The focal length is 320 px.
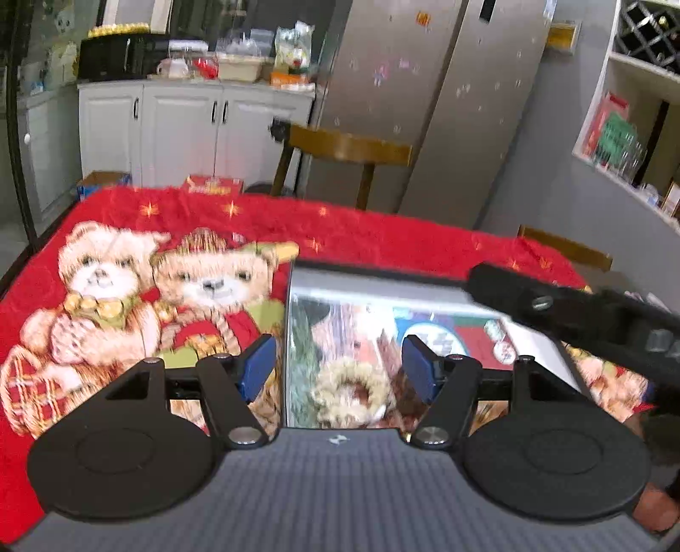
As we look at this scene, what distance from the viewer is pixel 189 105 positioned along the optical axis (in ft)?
4.424

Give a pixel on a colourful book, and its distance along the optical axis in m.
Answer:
[438,340], 0.321 m

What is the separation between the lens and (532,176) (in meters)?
1.285

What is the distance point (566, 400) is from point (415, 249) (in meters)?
0.412

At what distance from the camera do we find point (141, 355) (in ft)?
0.741

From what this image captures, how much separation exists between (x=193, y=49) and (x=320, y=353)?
6.399ft

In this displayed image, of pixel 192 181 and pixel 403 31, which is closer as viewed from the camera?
pixel 403 31

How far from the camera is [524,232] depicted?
672mm

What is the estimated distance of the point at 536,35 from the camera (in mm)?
980

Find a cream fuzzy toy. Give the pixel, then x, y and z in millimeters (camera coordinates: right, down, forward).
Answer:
(351, 393), at (8, 99, 235)

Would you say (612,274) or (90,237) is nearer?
(90,237)

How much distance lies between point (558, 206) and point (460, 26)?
0.883 meters

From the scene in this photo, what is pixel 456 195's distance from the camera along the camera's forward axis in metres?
1.484

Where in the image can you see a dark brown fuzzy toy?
(404,389)

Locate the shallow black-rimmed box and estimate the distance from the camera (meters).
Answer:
(383,272), 0.341 meters

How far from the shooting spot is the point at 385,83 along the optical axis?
112.1 cm

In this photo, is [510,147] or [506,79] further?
[510,147]

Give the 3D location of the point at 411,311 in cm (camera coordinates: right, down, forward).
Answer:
(7.8, 4.9, 34.5)

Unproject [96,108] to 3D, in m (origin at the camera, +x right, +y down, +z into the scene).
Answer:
(-1.361, -0.885, 1.206)

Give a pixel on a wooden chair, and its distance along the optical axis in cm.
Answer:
[349, 149], 96.8 cm

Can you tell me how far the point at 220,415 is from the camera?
66mm

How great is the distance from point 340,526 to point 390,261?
15.83 inches
